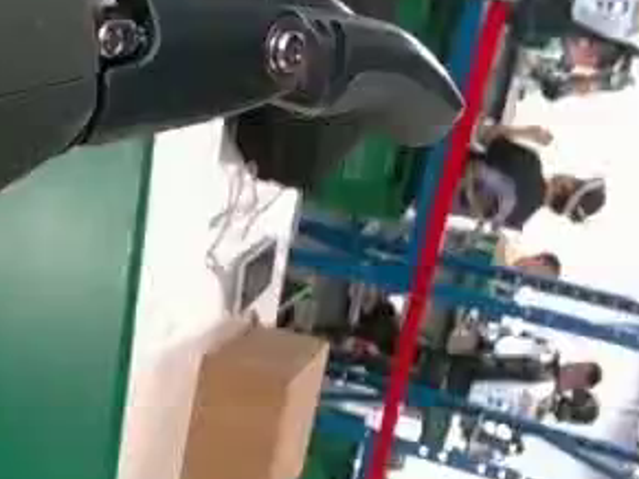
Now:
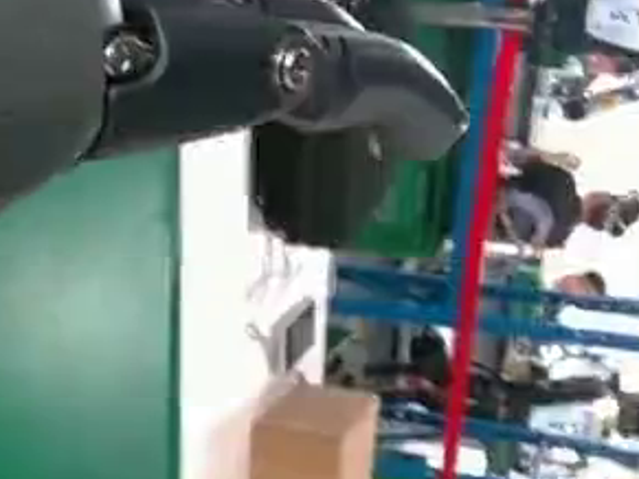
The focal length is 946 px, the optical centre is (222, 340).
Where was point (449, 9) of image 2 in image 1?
out of view
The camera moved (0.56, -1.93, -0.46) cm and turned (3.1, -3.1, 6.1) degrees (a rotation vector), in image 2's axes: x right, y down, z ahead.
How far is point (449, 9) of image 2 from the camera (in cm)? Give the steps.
Same point in image 1: out of view, so can't triangulate
Estimated depth ≈ 198.2 cm
